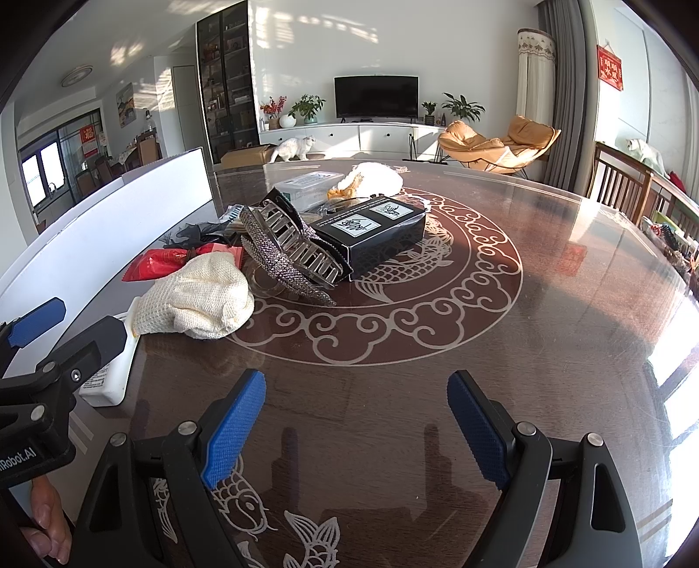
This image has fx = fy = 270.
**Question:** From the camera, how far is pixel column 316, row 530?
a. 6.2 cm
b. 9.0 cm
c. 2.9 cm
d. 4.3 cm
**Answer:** b

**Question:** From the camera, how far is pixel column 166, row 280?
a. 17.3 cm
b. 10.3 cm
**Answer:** a

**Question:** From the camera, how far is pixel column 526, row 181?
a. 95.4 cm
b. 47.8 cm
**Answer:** b

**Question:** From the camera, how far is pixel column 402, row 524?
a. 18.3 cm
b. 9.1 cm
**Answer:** b

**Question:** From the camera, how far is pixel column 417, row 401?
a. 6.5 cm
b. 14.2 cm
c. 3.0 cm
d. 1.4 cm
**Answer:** b

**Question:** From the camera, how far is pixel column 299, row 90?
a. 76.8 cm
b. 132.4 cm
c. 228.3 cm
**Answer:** c

